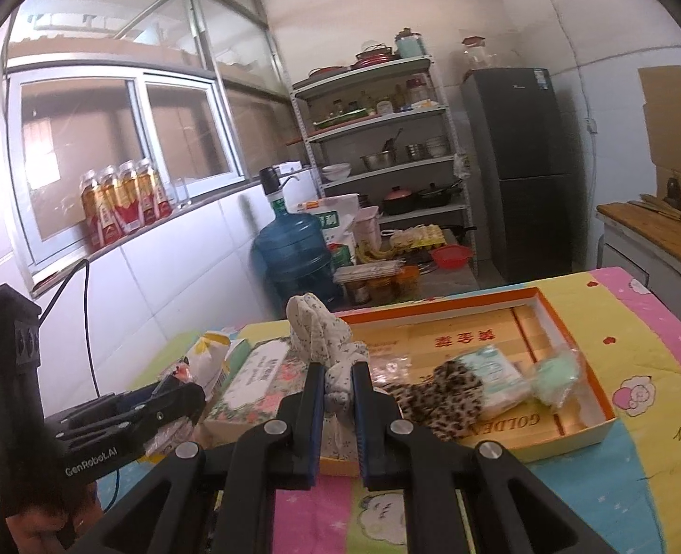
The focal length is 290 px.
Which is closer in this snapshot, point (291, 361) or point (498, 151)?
point (291, 361)

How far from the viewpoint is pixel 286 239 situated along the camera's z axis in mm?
1052

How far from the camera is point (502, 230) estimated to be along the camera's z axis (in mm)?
1740

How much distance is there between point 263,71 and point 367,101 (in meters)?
0.87

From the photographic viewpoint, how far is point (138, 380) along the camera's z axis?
18.51 inches

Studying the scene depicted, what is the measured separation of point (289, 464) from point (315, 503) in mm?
193

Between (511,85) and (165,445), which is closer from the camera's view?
(165,445)

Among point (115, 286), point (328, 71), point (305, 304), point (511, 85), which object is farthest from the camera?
point (328, 71)

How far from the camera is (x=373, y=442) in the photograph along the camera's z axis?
6.8 cm

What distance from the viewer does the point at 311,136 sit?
1821 millimetres

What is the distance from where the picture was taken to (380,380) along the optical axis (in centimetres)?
26.5

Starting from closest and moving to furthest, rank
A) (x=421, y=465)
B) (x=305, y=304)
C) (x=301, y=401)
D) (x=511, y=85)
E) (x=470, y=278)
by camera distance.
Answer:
(x=421, y=465), (x=301, y=401), (x=305, y=304), (x=470, y=278), (x=511, y=85)

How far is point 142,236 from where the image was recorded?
0.60 meters

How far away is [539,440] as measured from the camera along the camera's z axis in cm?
17.4

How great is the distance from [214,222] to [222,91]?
0.76 meters

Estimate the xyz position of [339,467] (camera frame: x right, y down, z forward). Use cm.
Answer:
(-0.1, 15.6, 20.1)

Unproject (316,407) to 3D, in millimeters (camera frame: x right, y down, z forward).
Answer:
(-8, 42, 86)

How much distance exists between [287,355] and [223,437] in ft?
0.39

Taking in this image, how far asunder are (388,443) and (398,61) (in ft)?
6.81

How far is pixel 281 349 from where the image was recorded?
12.94 inches

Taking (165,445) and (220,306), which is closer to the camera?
(165,445)

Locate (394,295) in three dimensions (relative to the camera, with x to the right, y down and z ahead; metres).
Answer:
(0.203, 0.068, 1.064)

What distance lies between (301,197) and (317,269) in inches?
30.23
